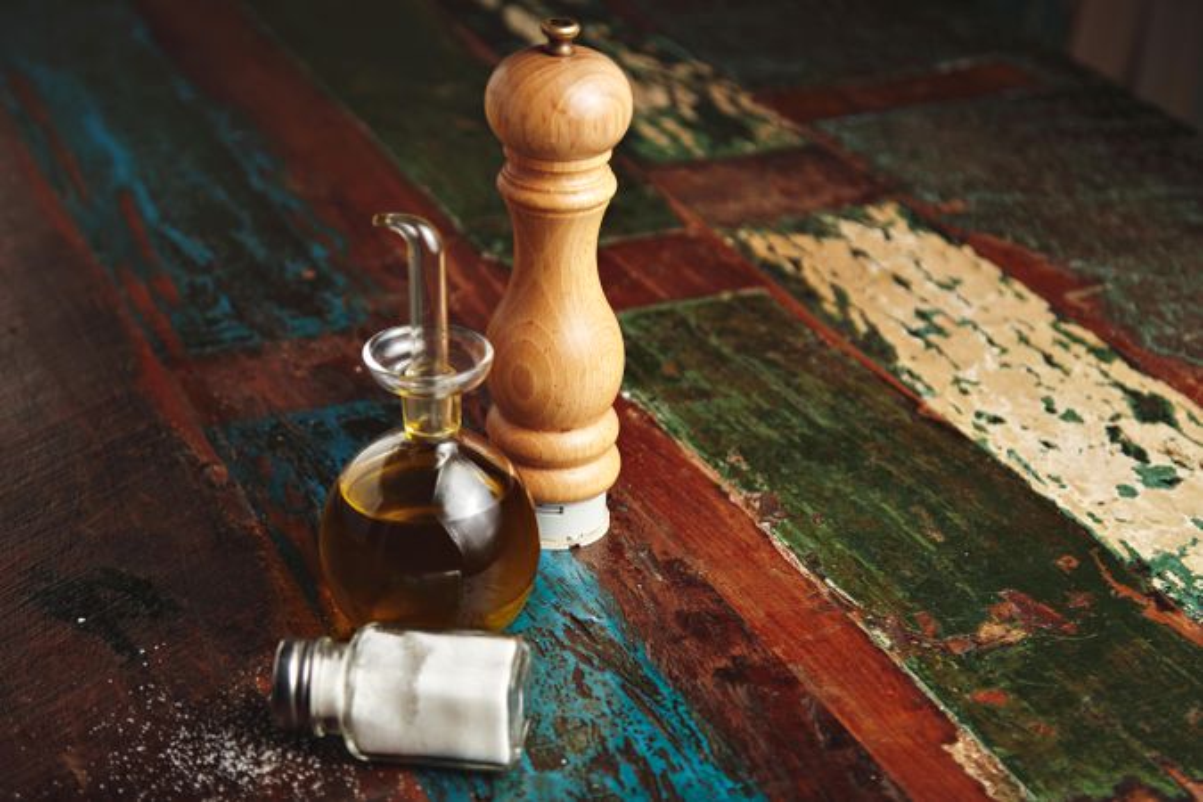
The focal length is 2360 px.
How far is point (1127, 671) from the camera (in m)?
0.892
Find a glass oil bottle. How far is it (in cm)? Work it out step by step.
Pixel: (430, 482)
Edge pixels: (419, 218), (433, 628)
Apparent size = √((433 − 419)² + (628 − 218)²) = 410 px
Real size ≈ 15.0 cm
Depth = focal length × real size / apparent size = 2360 × 15.0 / 410 = 86.3 cm
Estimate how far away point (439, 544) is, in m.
0.853
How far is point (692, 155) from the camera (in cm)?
134.4
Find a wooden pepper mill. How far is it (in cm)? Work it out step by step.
Pixel: (556, 280)
Edge pixels: (553, 20), (560, 548)
Apparent size = √((560 − 553)² + (548 − 20)²) = 528 px
Real size ≈ 20.5 cm
Depth = focal length × real size / apparent size = 2360 × 20.5 / 528 = 91.6 cm
